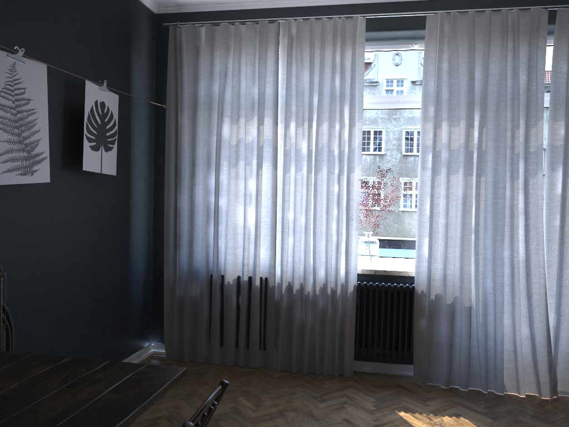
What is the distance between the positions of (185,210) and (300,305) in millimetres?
1216

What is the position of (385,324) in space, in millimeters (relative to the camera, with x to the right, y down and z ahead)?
(812, 833, 3966)

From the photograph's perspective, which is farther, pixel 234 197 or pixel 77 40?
pixel 234 197

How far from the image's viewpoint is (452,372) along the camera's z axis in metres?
3.70

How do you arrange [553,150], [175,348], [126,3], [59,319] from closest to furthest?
[59,319] < [553,150] < [126,3] < [175,348]

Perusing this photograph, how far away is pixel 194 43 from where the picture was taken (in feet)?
13.1

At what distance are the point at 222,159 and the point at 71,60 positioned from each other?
134 centimetres

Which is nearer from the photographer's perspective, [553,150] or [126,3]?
[553,150]

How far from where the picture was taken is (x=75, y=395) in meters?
1.57

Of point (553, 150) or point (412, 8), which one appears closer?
point (553, 150)

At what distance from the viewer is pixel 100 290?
3536 millimetres

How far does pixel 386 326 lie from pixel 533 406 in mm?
1114

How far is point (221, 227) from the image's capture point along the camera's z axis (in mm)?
4049

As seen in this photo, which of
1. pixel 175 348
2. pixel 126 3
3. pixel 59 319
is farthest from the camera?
pixel 175 348

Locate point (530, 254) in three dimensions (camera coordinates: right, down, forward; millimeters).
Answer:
(1754, 239, 3515)

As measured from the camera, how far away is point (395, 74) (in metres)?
4.09

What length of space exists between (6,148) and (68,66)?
34.1 inches

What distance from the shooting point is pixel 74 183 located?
3.20 m

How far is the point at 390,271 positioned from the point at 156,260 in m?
2.01

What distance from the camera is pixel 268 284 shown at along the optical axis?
396cm

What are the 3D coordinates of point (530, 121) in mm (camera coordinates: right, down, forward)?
(1749, -710, 3504)

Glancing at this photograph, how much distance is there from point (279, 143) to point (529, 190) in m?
1.87

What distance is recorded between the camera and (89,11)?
3.30 metres
